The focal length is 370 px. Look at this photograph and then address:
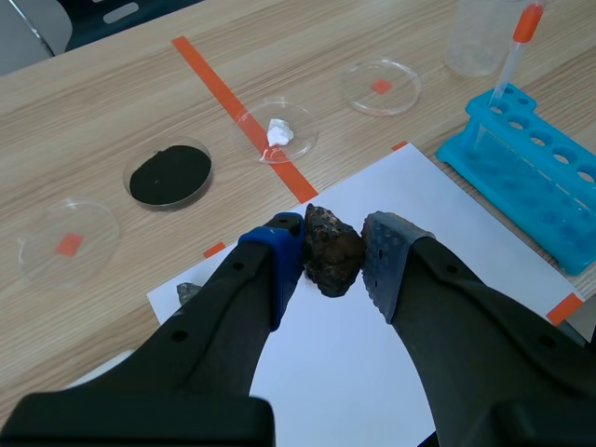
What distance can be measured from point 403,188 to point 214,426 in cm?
33.2

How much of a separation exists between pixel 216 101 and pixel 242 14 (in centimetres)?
17.9

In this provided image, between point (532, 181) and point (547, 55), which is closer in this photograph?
point (532, 181)

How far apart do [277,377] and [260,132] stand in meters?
0.250

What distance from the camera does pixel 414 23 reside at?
489 mm

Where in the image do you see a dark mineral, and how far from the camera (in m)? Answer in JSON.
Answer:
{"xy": [328, 260], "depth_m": 0.124}

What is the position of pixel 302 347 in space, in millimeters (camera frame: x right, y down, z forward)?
(1, 90, 281)

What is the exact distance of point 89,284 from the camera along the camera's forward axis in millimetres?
314

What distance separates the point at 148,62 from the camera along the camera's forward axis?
46.6cm

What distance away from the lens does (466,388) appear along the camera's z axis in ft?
0.279

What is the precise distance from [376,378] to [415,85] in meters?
0.330

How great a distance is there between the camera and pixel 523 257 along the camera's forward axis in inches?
12.32

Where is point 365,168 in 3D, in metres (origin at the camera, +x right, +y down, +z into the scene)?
(0.064, -0.062, 0.368)

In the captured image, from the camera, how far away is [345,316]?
0.293 m

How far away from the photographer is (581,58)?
0.444 meters

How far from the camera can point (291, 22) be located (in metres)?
0.498

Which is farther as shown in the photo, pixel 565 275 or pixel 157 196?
pixel 157 196

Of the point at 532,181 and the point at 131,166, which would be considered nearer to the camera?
the point at 532,181
